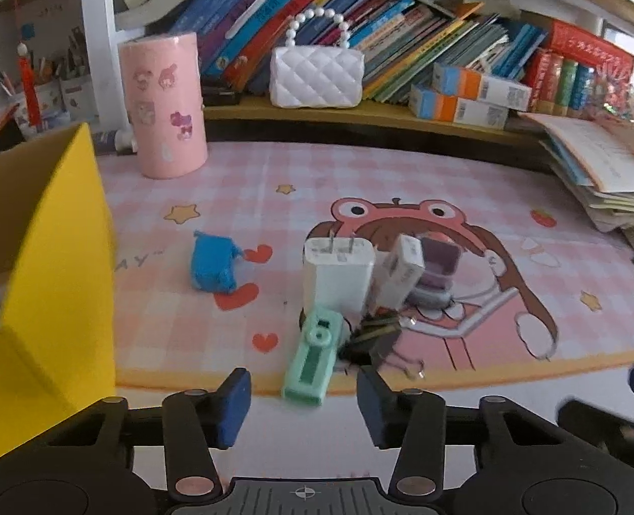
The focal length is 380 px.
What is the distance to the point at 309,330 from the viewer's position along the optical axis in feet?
0.746

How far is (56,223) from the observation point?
15.8 cm

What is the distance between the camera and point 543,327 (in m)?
0.261

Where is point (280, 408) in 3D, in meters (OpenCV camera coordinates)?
(-0.021, 0.086, 0.203)

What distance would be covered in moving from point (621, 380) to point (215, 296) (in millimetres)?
330

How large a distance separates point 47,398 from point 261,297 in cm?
17.2

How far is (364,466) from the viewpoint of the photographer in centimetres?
17.7

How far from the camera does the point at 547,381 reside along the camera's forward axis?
22.1cm

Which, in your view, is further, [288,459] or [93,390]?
[288,459]

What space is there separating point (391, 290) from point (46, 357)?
0.200 m

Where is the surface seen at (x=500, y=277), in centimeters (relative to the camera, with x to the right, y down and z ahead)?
(16.1, 1.6, 30.4)

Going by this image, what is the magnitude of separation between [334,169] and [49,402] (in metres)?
0.381

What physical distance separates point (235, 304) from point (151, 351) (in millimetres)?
69

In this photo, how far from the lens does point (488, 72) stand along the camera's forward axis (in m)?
0.499

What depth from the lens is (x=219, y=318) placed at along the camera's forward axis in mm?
252

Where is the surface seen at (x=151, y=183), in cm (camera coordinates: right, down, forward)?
(-18.7, -8.6, 39.5)

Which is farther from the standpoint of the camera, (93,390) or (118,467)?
(93,390)

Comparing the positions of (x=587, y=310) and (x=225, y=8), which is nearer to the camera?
(x=587, y=310)

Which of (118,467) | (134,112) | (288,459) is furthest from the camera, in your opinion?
(134,112)

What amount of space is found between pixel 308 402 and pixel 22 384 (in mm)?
150

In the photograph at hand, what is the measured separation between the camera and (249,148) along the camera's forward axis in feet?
1.538

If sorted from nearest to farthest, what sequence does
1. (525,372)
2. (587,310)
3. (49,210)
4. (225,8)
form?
(49,210) → (525,372) → (587,310) → (225,8)

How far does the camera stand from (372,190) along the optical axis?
0.402 metres
